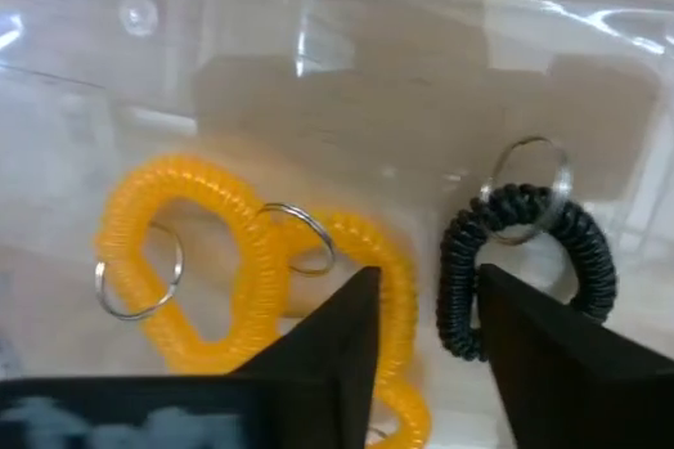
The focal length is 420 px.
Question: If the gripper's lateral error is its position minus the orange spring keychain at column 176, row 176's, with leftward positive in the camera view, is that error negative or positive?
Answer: negative

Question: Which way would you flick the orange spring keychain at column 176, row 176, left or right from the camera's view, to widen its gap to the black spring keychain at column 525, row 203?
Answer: left

